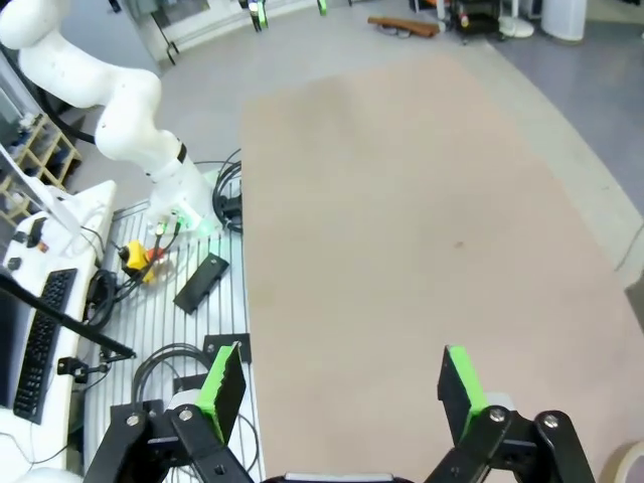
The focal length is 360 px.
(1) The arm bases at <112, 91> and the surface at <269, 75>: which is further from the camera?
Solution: The surface at <269, 75>.
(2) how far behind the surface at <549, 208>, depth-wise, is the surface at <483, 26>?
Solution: 1.80 meters.
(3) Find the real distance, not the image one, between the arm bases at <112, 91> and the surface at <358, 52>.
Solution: 2.45 meters.
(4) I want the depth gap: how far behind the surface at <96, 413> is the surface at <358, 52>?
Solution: 1.94 meters.
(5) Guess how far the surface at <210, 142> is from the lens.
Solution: 2.39 meters.
